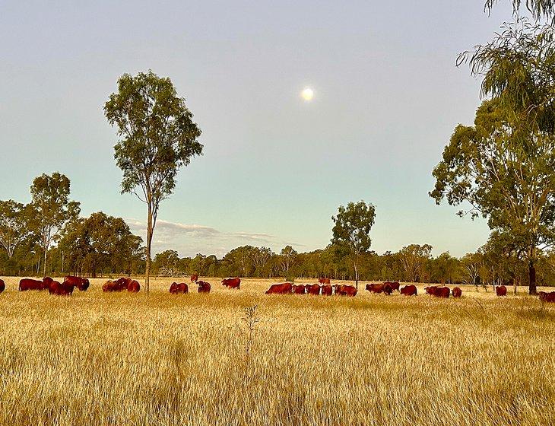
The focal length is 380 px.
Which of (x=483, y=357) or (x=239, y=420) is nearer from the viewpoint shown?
(x=239, y=420)

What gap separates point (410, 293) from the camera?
2969cm

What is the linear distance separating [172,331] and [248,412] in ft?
16.6

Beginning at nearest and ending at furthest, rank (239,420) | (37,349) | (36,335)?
(239,420)
(37,349)
(36,335)

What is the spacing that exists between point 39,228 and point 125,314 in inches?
2133

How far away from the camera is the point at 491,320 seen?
1153 centimetres

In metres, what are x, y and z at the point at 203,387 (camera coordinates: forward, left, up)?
(4.27, 0.83, -1.96)

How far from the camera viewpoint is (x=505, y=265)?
29562mm

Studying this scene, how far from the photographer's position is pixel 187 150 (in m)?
24.1

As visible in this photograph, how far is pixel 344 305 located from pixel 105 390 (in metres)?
14.4

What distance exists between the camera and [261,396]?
161 inches

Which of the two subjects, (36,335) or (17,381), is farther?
(36,335)

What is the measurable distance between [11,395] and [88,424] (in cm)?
118

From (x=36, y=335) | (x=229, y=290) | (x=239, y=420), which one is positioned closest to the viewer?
(x=239, y=420)

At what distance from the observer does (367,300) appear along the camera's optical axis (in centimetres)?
2067

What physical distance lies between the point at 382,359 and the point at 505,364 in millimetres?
1781

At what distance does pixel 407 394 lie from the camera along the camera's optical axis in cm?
416

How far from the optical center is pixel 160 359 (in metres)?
5.59

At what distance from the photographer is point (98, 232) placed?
256 feet

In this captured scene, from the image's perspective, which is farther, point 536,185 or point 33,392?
point 536,185

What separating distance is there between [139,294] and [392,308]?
14.3 m

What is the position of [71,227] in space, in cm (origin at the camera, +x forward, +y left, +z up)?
(6088, 3307, -225)

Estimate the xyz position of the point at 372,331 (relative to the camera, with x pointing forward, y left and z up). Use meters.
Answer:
(8.88, -2.23, -2.76)
